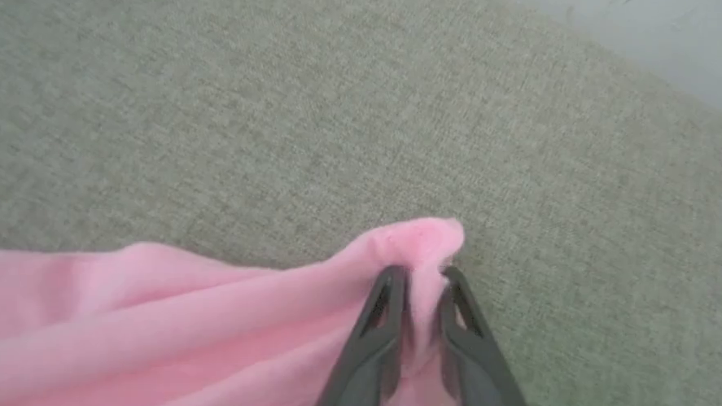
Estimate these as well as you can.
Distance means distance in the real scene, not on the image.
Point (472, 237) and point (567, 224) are 0.03 m apart.
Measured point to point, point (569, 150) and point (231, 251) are 0.11 m apart.
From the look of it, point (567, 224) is 0.12 m from the camera.
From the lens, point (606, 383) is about 0.10 m away.
